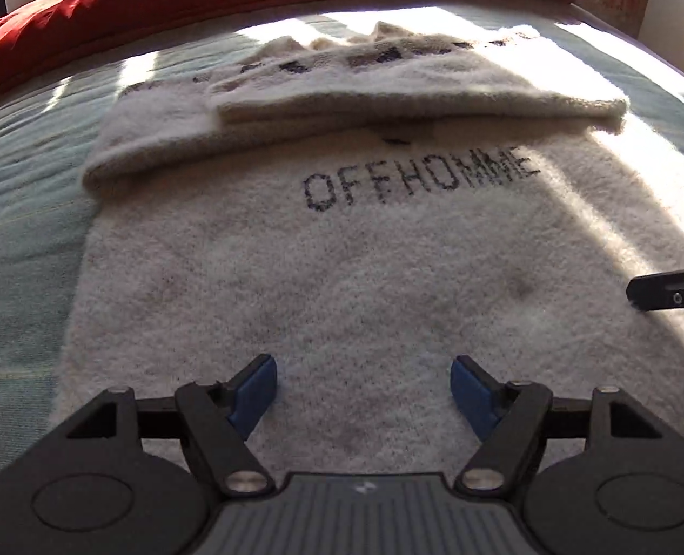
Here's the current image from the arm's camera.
camera to the spot at pixel <63, 334> distance pls
No need to be exact.
Answer: 0.19 meters.
The fuzzy cream sweater at <347, 282> is how far from the camera? No need to be exact.
Answer: 0.19 meters.
What is the depth value of the spot at pixel <411, 91>? No need to be exact.
Answer: 0.26 meters.
is the spot at pixel <346, 340> behind the spot at pixel <276, 94> depth-wise
Answer yes or no.
Answer: No.
Which would the camera see as farther away: the spot at pixel <312, 350> or the spot at pixel <399, 523>?
Answer: The spot at pixel <312, 350>.
what is distance of the spot at pixel <474, 223> to the camera
No need to be exact.
Answer: 0.21 meters.
Estimate the real-world distance between the fuzzy cream sweater at <347, 282> and the spot at pixel <276, 94>. No need to be exact.
Answer: 0.17 meters.
